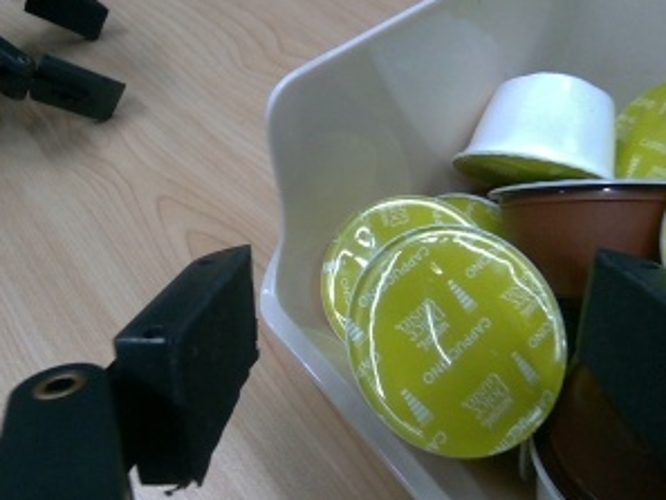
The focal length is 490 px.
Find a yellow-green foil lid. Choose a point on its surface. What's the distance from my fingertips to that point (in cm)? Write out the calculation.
Where the fingertips would meet: pixel (407, 285), depth: about 11.2 cm
Yellow-green foil lid: pixel (456, 335), depth: about 11.0 cm
Ahead = object depth - fingertip depth = 11.0 - 11.2 = -0.2 cm
Right of the fingertips: about 1.1 cm
Down from the fingertips: about 1.1 cm
Total distance = sqrt(ahead^2 + right^2 + down^2) = sqrt((-0.2)^2 + 1.1^2 + 1.1^2) = 1.6 cm
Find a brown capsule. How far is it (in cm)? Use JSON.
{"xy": [577, 229], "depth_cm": 11.5}
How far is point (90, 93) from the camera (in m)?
0.252
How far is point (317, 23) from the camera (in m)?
0.319
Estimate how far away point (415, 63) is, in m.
0.130
